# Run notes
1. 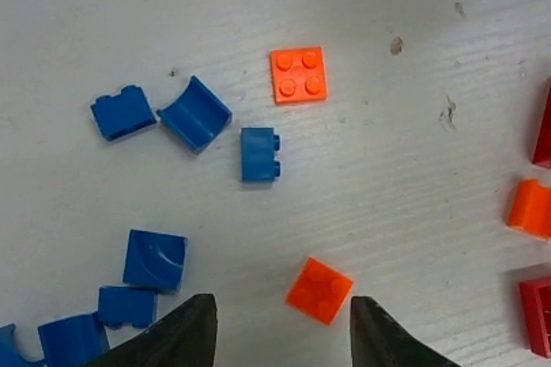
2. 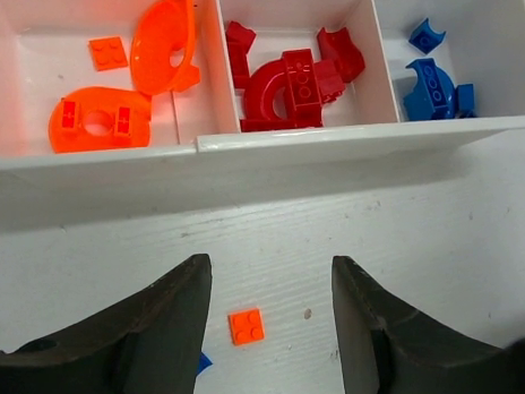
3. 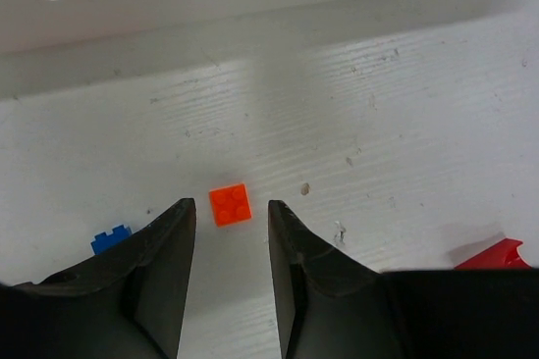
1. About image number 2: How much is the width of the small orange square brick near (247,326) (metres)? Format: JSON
{"estimate_m": 0.017}
